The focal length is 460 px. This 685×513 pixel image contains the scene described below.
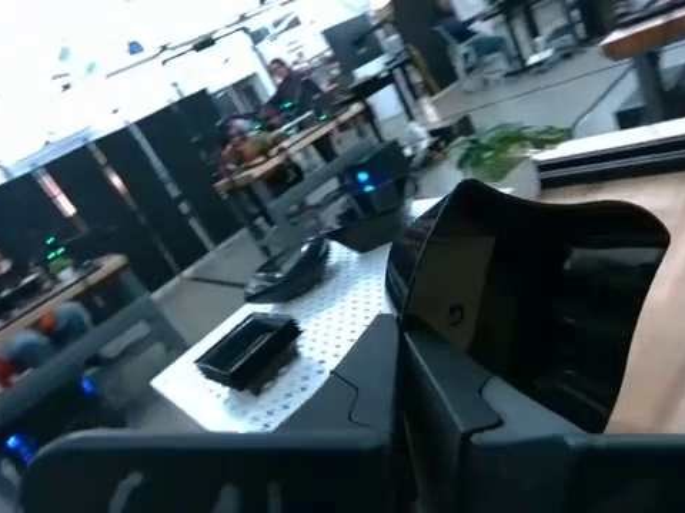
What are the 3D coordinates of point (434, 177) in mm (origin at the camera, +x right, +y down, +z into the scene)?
(816, -697, 4050)

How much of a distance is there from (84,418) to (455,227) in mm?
2953

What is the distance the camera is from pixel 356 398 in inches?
2.61

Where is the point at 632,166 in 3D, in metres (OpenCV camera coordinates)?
(0.399, -0.125, 0.615)

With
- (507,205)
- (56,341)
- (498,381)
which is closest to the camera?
(498,381)

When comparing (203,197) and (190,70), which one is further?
(203,197)

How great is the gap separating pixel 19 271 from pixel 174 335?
3.345 ft

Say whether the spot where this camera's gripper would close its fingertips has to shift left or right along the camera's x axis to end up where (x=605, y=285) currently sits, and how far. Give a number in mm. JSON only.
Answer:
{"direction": "right", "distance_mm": 65}

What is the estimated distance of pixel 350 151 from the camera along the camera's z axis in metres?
3.834

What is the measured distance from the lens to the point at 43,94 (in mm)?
4215

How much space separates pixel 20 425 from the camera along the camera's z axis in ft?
7.946

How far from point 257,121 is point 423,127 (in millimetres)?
1675

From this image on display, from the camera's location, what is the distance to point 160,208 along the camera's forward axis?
4.988 m

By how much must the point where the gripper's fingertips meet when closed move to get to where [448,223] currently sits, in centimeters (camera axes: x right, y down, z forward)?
(1.4, -2.9, 1.5)

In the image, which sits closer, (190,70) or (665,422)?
(665,422)

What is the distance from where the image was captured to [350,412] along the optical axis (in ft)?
0.204

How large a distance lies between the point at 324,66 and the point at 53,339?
3091 mm

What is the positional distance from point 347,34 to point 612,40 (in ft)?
10.660

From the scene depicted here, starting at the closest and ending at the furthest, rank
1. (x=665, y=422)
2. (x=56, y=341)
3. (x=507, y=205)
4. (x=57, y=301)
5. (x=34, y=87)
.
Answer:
(x=507, y=205), (x=665, y=422), (x=57, y=301), (x=56, y=341), (x=34, y=87)

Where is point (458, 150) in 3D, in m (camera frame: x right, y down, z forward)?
(0.176, -0.160, 0.689)

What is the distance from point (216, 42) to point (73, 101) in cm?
144.6

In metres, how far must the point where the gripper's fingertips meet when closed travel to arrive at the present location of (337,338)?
0.239

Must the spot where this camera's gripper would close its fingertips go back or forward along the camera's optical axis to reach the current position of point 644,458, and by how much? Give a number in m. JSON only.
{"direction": "back", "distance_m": 0.075}

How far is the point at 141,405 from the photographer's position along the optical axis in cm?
290.5

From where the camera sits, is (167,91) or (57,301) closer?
(57,301)

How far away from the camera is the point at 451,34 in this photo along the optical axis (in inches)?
181.32

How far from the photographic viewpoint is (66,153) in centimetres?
446.0
